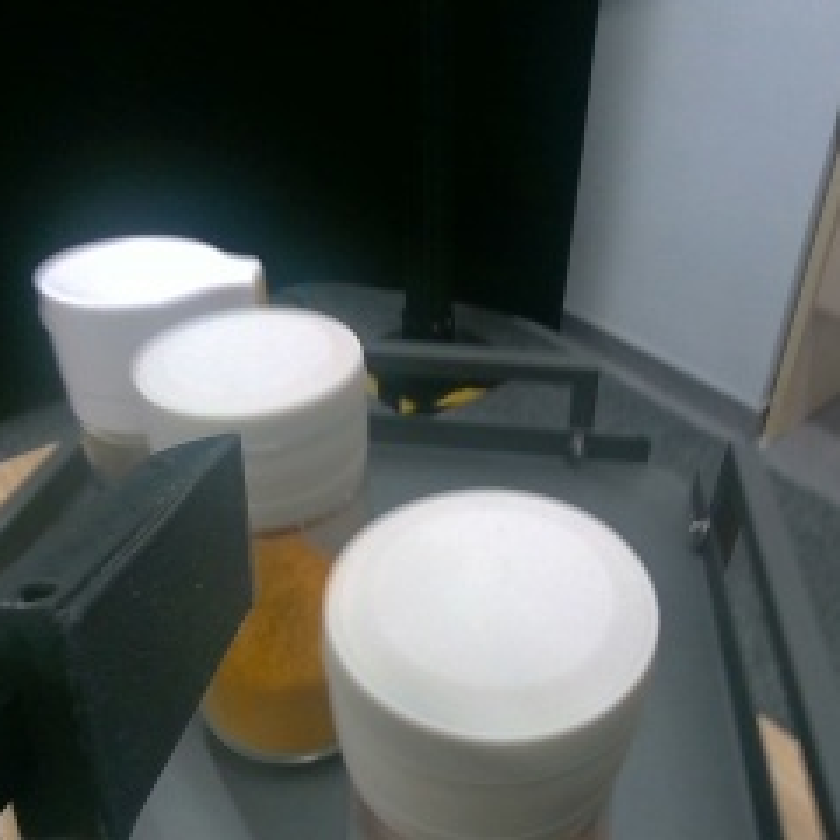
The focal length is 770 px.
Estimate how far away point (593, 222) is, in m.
1.791
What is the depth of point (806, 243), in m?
1.440
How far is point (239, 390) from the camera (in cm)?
20.5
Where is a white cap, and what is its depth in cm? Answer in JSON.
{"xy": [250, 376], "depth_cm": 21.1}
